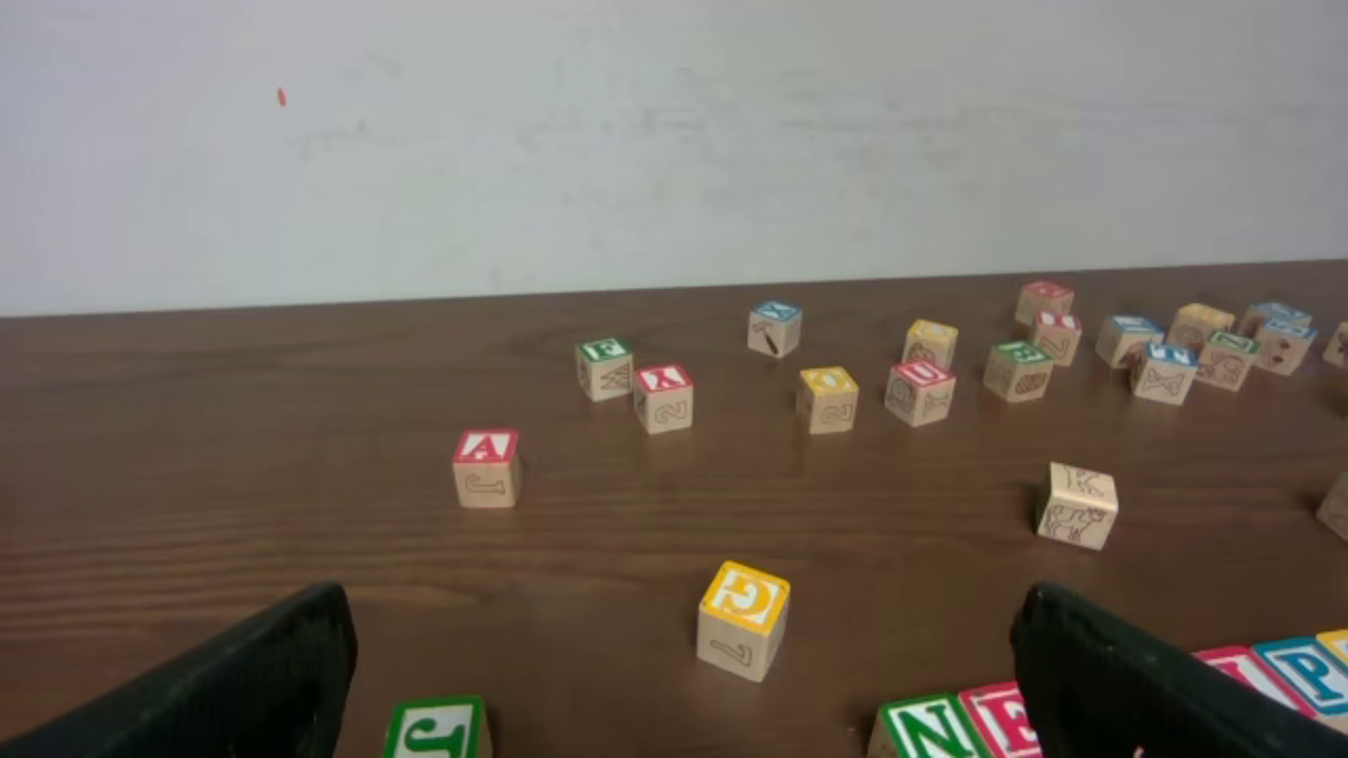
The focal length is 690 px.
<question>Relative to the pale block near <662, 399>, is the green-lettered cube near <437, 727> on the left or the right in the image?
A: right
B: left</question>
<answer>B</answer>
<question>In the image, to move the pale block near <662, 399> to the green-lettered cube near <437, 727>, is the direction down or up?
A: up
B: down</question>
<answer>B</answer>
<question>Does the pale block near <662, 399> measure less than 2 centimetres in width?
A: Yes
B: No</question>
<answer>B</answer>
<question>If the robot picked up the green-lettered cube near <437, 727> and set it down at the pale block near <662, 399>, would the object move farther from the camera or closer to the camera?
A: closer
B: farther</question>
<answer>B</answer>
